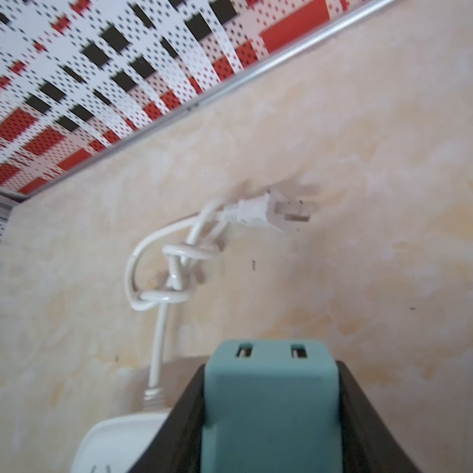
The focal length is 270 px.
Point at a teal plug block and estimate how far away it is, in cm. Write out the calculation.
Pixel: (271, 427)
Edges: (205, 406), (338, 406)
Apparent span = 338 - 205 = 133 px
Real span ~ 3.8 cm
Distance = focal length * real span / apparent span = 270 * 3.8 / 133 = 7.7 cm
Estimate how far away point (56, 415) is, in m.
0.209
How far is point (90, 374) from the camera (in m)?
0.208
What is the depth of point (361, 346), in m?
0.128
